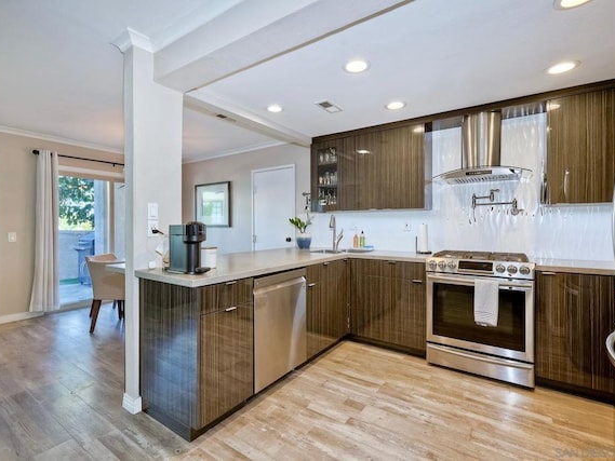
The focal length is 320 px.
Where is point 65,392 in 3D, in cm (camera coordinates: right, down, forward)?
(-180, 120, 231)

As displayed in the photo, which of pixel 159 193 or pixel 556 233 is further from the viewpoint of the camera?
pixel 556 233

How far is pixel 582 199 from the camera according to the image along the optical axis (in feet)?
8.42

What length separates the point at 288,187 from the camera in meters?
4.50

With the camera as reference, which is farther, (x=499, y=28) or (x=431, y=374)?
(x=431, y=374)

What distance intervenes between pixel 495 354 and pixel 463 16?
239 centimetres

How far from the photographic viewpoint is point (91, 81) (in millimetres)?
2624

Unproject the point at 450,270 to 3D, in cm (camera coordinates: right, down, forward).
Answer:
(121, 34, 271)

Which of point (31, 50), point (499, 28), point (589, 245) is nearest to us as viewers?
point (499, 28)

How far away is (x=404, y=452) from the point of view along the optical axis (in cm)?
174

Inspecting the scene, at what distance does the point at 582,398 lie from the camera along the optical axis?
2312 mm

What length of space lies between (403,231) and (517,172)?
48.9 inches

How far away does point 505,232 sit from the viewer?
10.1 ft

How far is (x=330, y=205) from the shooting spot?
12.9 ft

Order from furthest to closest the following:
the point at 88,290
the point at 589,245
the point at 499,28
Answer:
the point at 88,290, the point at 589,245, the point at 499,28

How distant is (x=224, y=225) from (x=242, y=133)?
68.0 inches

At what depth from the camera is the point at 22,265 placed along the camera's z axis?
4098mm

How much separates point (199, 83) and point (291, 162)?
2351 mm

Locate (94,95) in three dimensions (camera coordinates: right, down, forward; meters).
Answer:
(-2.00, -1.27, 2.92)

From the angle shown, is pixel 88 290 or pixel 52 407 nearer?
pixel 52 407

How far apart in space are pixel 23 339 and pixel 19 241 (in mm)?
1456

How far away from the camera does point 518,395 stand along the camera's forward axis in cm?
235

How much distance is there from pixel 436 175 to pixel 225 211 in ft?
10.9
